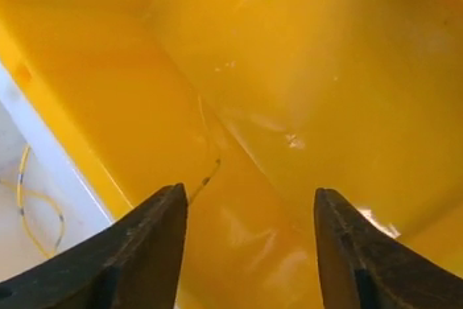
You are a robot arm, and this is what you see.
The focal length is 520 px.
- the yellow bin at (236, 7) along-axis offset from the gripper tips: 0.092 m
